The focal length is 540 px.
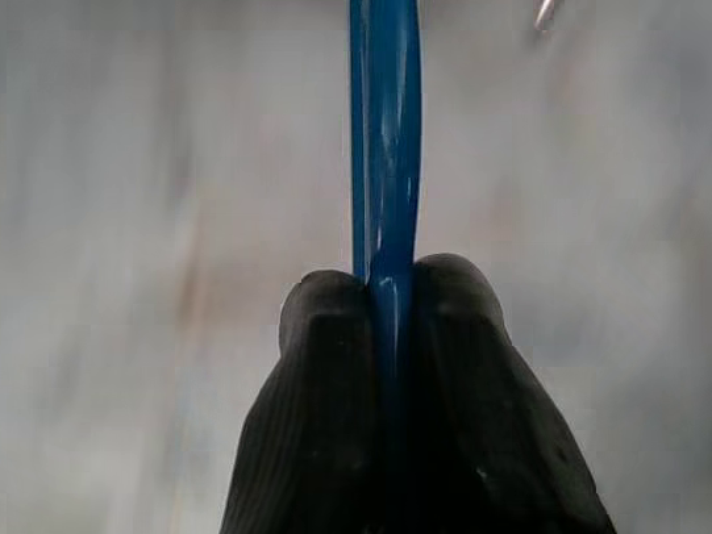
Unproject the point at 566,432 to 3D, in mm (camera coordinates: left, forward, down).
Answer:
(-24, 62, 19)

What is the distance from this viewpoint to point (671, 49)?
0.77 meters

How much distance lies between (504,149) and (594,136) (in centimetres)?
12.9

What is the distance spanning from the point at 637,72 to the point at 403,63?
831 mm

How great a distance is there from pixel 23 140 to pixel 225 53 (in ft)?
1.11

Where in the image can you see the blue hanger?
(383, 142)

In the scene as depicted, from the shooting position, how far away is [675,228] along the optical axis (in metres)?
0.77

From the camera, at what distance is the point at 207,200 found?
0.78 m

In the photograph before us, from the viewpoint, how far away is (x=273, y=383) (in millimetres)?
68

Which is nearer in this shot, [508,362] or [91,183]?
[508,362]

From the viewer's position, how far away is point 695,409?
2.538 feet

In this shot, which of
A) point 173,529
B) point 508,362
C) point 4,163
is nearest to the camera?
point 508,362

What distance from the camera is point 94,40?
0.82 m

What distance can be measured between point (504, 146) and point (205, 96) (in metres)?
0.45

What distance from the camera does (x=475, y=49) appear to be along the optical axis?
0.78 m

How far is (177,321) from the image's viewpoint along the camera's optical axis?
2.472 feet

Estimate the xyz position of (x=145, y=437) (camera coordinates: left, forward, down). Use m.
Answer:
(0.286, 0.718, 0.231)

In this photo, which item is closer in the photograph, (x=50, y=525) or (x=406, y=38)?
(x=406, y=38)
